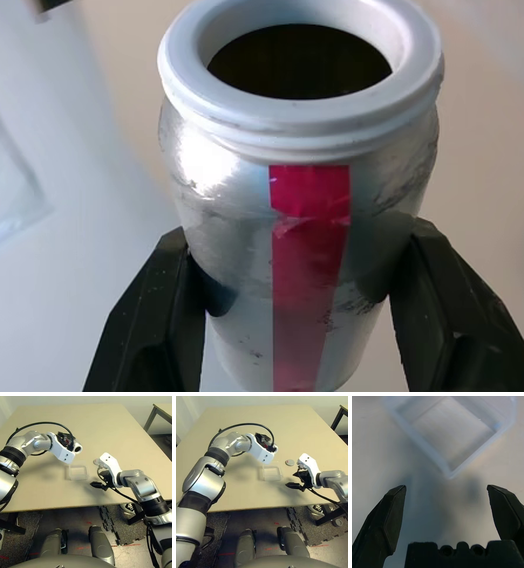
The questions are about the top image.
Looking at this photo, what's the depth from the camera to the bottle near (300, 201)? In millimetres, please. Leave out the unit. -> 71
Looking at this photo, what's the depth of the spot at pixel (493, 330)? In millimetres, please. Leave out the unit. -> 76
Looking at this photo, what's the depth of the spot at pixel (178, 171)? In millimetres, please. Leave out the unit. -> 79
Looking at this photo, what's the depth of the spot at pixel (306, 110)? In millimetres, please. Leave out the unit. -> 65
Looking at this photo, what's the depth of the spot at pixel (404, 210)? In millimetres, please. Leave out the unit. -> 80
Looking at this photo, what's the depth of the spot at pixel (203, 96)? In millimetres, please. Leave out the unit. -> 67
